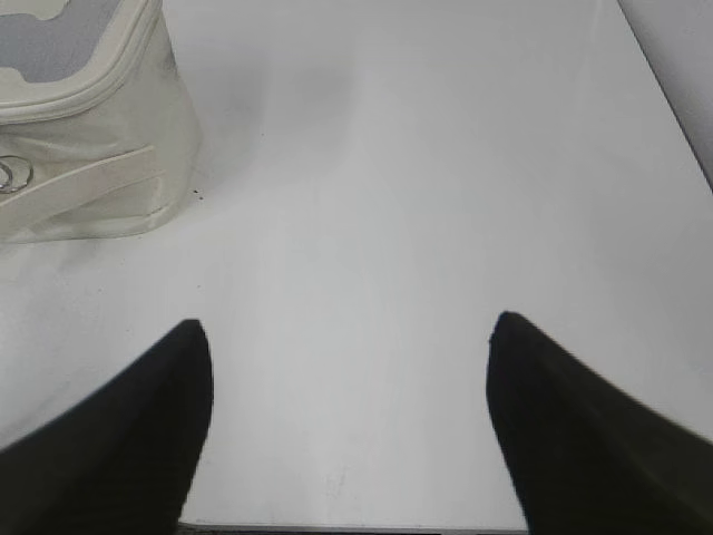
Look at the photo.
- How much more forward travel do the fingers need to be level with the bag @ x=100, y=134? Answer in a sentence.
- The gripper's remaining advance to be level with the bag @ x=100, y=134 is 23.8 centimeters.
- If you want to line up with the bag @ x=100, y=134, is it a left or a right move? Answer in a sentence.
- In the photo, the bag @ x=100, y=134 is found to the left of the gripper.
